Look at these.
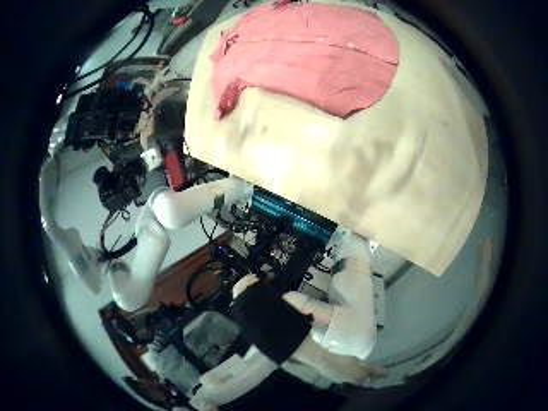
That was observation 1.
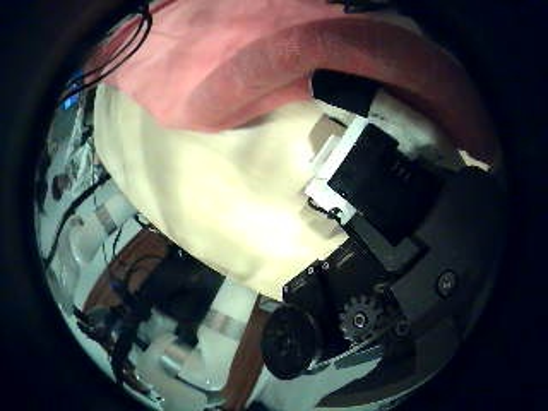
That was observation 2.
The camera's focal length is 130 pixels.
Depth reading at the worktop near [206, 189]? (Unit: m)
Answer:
0.131 m
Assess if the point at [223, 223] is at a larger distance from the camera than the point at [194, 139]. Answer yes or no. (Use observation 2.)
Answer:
yes
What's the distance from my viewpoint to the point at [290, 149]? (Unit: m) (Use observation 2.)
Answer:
0.088 m
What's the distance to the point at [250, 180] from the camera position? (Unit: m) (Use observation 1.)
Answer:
0.425 m
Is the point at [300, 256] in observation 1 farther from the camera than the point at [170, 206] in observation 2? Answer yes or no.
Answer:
yes
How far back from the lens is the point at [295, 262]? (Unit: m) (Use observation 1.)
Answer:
0.510 m
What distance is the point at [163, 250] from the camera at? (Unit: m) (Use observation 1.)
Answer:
0.260 m
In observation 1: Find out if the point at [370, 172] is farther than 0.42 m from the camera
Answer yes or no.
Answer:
no
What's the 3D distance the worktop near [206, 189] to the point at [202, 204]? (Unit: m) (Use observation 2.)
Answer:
0.026 m
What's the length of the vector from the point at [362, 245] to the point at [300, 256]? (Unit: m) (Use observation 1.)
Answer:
0.262 m
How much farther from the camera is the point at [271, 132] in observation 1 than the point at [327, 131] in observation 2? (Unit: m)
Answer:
0.256 m
